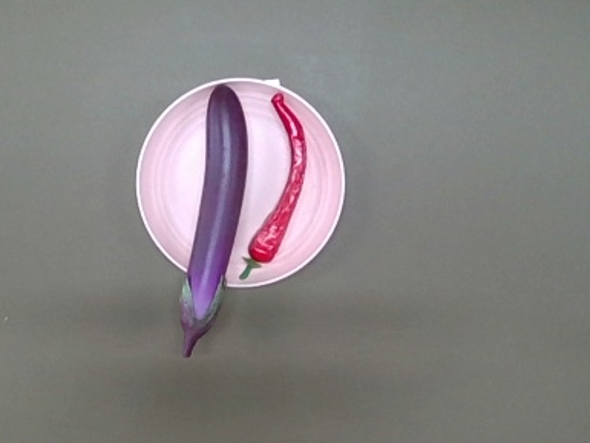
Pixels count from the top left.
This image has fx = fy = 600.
what is distance of point x=529, y=75 to the camera
=> 59.7 cm
I'm checking: point x=561, y=59 further than 100 cm from the camera?
=> nope
What's the depth to the pink plate at x=166, y=170?
=> 56.9 cm
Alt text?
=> Eggplant and red chili on a pink plate, seen from above.
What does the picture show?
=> A long purple eggplant and a wrinkled red chili pepper lie on a round pink plate against a plain gray surface.
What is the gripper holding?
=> No gripper is visible in the photo, and nothing appears to be held.
